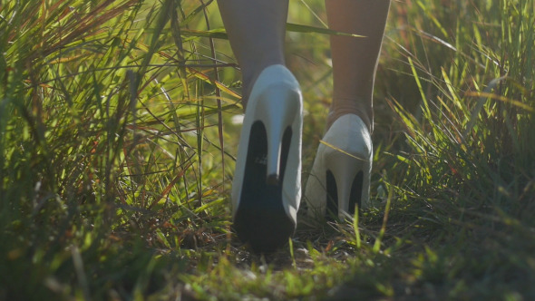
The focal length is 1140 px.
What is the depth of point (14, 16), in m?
1.423
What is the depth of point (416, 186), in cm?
150.8
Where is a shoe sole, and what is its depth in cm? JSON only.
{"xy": [263, 197], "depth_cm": 133.1}
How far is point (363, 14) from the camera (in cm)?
150.8
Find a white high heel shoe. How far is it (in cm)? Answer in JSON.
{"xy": [268, 162], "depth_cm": 130.4}
